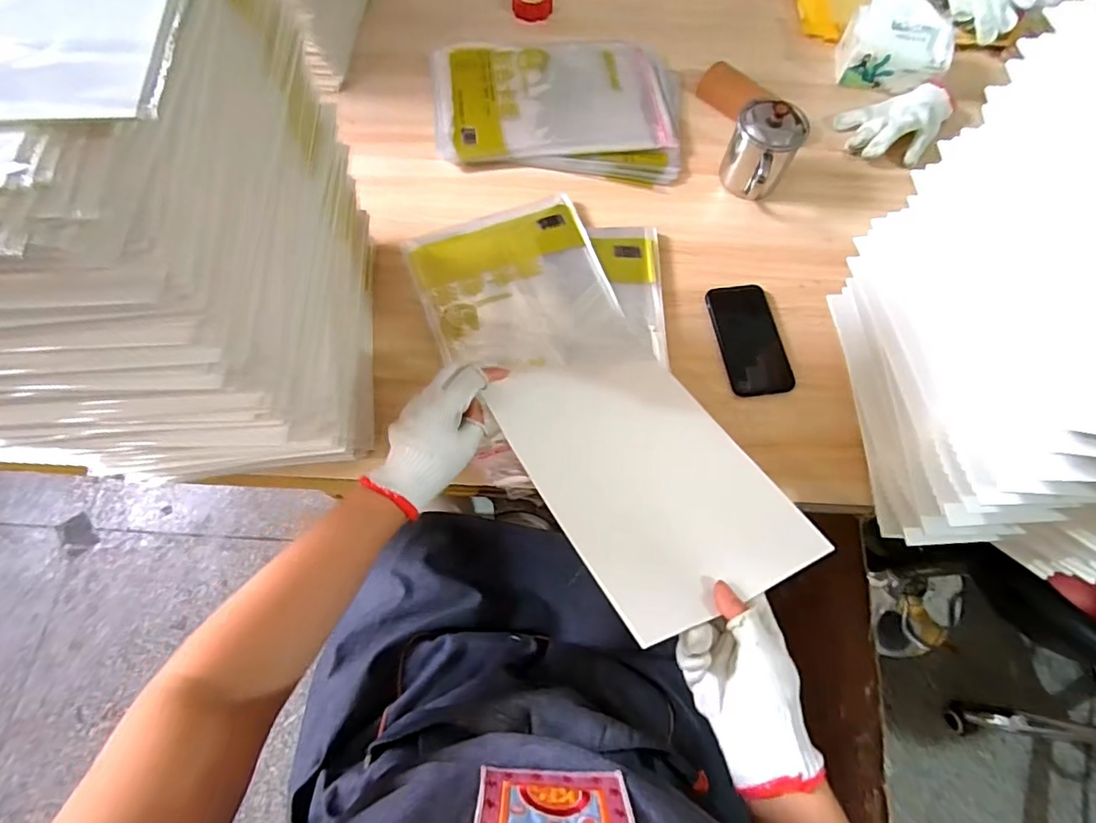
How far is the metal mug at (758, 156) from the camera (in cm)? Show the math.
Endpoints: (789, 102), (728, 192)
Real size ≈ 14.3 cm
Apparent size = √((789 − 728)² + (192 − 102)²) = 109 px
Focal length ≈ 520 px
Distance from the camera = focal length × real size / apparent size = 520 × 14.3 / 109 = 68.2 cm
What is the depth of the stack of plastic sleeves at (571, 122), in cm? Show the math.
Endpoints: (434, 116), (679, 117)
Real size ≈ 36.1 cm
Apparent size = √((679 − 434)² + (117 − 116)²) = 245 px
Distance from the camera = focal length × real size / apparent size = 520 × 36.1 / 245 = 76.6 cm
